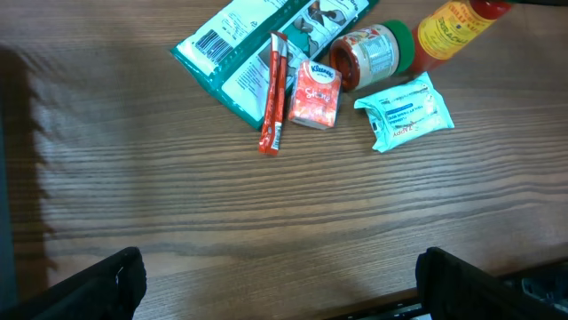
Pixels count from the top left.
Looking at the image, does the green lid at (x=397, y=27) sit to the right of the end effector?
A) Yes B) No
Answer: A)
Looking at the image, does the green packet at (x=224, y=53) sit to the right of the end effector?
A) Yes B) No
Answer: B)
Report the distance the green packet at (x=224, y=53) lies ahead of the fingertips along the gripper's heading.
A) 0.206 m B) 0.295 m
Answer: B)
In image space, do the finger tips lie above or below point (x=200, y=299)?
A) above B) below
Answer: A)
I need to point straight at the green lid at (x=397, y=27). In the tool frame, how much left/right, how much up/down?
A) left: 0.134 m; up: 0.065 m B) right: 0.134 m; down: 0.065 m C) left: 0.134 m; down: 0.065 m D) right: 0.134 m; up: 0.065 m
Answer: D)
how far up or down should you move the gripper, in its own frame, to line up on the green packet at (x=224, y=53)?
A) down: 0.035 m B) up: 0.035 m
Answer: B)
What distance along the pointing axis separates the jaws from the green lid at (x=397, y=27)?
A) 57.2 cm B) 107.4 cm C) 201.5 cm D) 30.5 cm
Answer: D)
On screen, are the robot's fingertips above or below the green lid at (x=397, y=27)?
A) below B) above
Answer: A)
